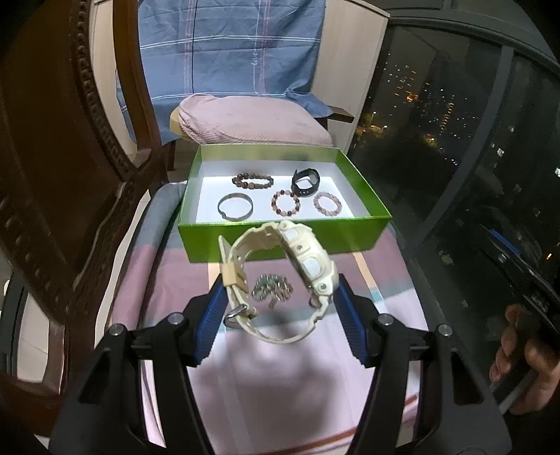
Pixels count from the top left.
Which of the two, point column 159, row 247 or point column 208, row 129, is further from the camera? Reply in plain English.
Point column 208, row 129 is further.
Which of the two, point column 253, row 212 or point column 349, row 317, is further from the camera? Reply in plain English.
Point column 253, row 212 is further.
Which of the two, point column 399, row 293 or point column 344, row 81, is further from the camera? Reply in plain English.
Point column 344, row 81 is further.
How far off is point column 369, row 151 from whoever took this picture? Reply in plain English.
I'd estimate 1132 millimeters.
